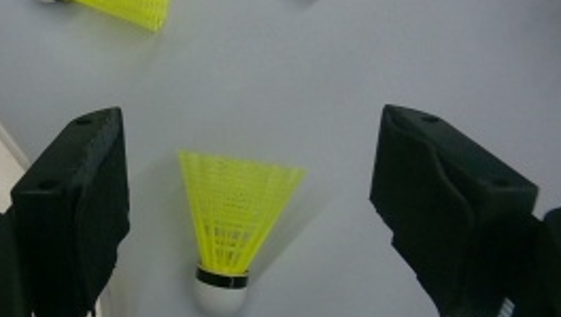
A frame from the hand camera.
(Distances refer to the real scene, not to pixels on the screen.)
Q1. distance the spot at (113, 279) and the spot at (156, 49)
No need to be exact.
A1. Just about 14 cm.

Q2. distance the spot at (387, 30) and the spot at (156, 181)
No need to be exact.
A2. Just about 18 cm.

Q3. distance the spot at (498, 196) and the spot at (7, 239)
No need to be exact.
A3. Just about 8 cm.

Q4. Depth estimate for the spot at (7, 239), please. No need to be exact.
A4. It's roughly 7 cm from the lens.

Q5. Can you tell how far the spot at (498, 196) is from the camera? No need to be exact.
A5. I'd estimate 8 cm.

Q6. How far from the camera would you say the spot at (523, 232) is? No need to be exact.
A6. 8 cm from the camera.

